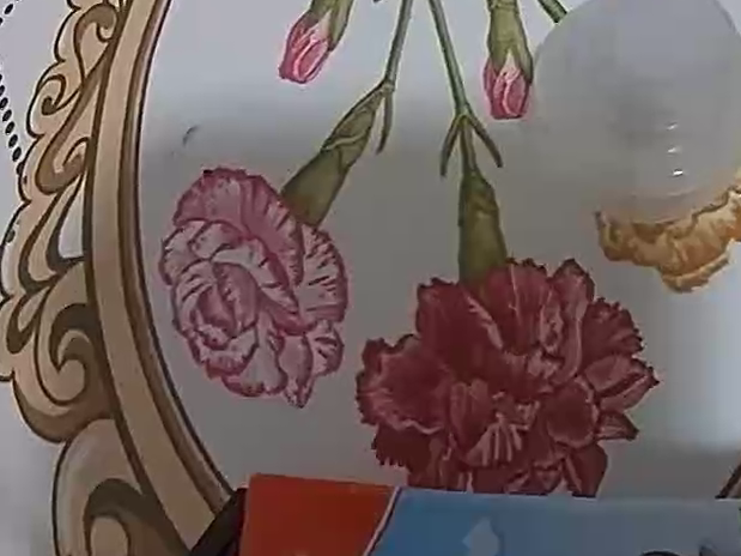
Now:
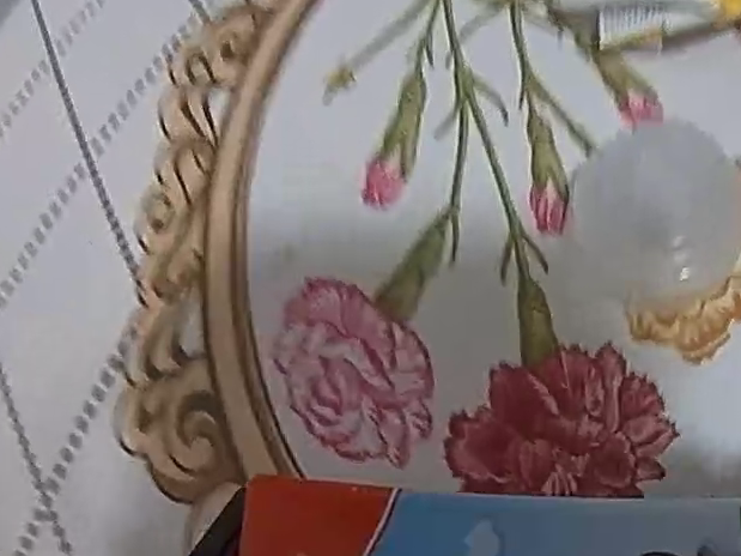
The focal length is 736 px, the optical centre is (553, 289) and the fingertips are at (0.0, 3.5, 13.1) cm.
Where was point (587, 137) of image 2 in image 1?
[559, 5]
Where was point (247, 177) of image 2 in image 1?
[150, 49]
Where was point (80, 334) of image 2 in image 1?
out of view
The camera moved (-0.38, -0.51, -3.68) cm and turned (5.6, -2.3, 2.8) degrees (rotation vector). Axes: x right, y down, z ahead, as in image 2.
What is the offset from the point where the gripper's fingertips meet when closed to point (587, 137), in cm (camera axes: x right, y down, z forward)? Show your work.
In image 1: (559, 5)
Lens distortion: too large to triangulate
Depth: about 18.3 cm
Right of the camera = (x - centre x) * depth / focal length = (587 - 553) * 18.3 / 736 = 0.8 cm
Down from the camera = (y - centre y) * depth / focal length = (137 - 289) * 18.3 / 736 = -3.8 cm
From the fingertips = (right, down, depth) - fingertips = (0.8, -3.8, 18.3) - (0.0, 3.5, 13.1) = (0.8, -7.3, 5.2) cm
Between the fingers? no
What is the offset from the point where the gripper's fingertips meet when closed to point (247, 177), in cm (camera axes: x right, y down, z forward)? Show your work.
In image 1: (150, 49)
Lens distortion: too large to triangulate
Depth: about 18.7 cm
Right of the camera: about -8.4 cm
Down from the camera: about -3.0 cm
From the fingertips = (right, down, depth) - fingertips = (-8.4, -3.0, 18.7) - (0.0, 3.5, 13.1) = (-8.4, -6.5, 5.6) cm
Between the fingers? no
